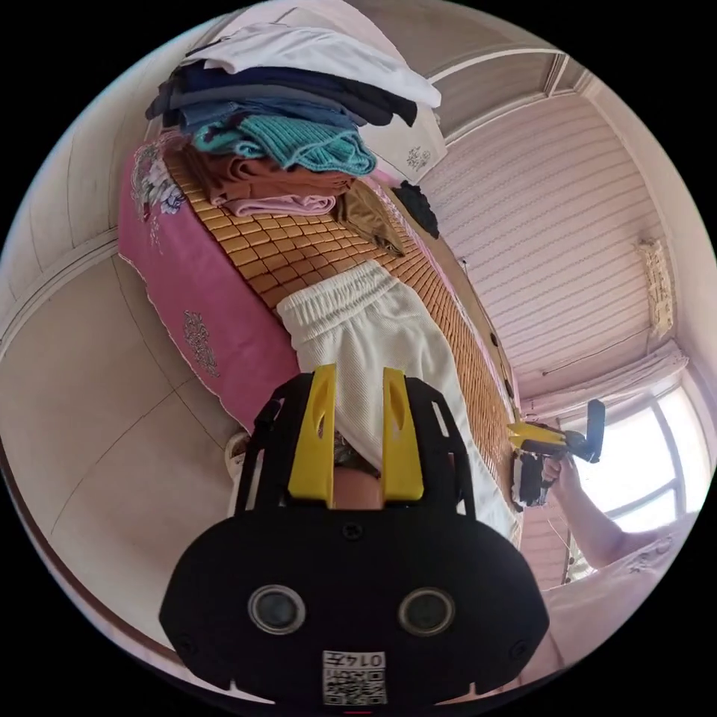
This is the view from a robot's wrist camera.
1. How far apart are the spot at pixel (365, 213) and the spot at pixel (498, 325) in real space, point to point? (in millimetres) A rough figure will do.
The actual distance between the spot at pixel (365, 213) and the spot at pixel (498, 325) is close to 2020 mm.
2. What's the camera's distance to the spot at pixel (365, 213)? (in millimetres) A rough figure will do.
The depth of the spot at pixel (365, 213) is 457 mm.
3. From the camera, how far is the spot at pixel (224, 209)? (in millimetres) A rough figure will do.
The depth at the spot at pixel (224, 209) is 226 mm.
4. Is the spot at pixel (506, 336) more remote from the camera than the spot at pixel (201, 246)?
yep
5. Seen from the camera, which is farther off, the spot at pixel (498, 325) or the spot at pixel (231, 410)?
Depth comparison of the spot at pixel (498, 325) and the spot at pixel (231, 410): the farther is the spot at pixel (498, 325).
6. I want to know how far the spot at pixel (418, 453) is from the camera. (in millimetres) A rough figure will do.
The spot at pixel (418, 453) sits 72 mm from the camera.
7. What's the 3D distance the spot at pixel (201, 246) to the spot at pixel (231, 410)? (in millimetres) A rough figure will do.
The segment joining the spot at pixel (201, 246) and the spot at pixel (231, 410) has a length of 317 mm.
